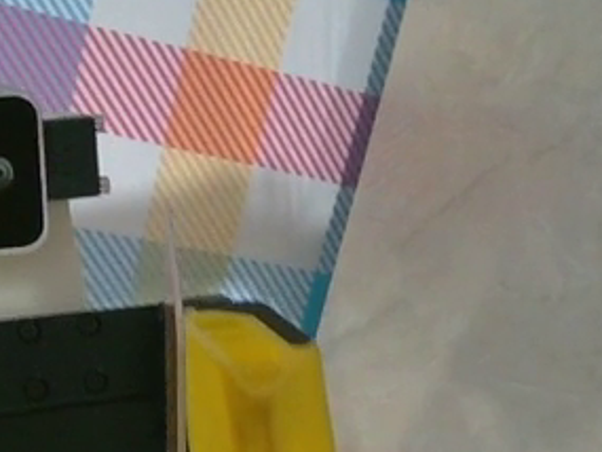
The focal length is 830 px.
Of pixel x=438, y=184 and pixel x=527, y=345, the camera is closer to pixel x=527, y=345.
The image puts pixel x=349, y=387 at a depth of 68 cm.
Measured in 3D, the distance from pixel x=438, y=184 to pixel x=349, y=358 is 17 cm.
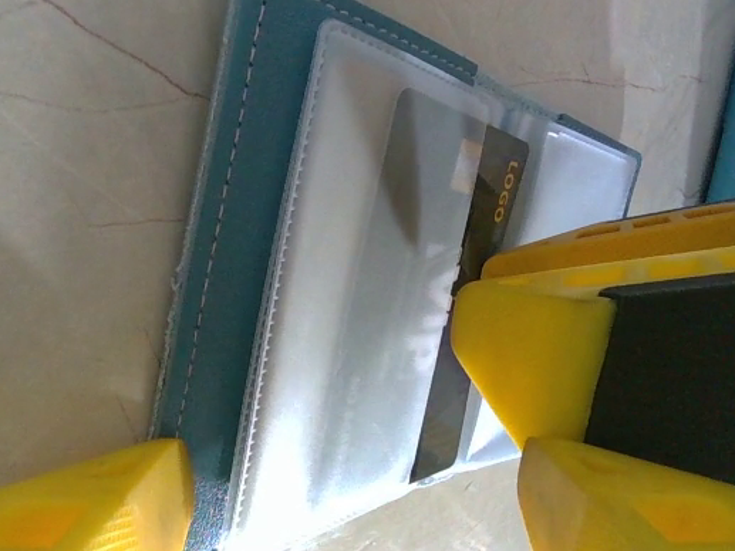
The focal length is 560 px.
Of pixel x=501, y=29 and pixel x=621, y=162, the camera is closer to pixel x=501, y=29.
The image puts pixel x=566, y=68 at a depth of 15 cm.
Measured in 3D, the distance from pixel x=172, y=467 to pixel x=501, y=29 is 12 cm.
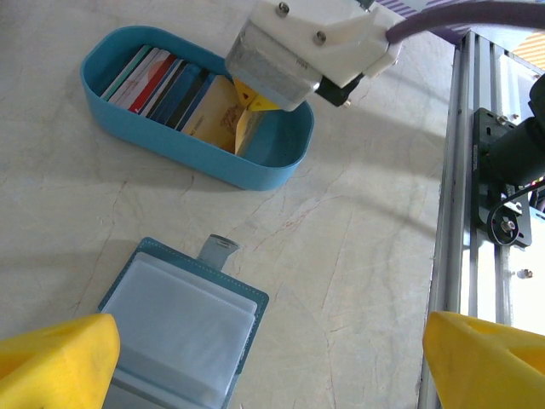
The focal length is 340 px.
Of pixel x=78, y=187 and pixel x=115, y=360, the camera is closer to pixel x=115, y=360.
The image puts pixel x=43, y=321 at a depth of 21 cm.
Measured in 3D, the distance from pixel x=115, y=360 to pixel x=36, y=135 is 24 cm.
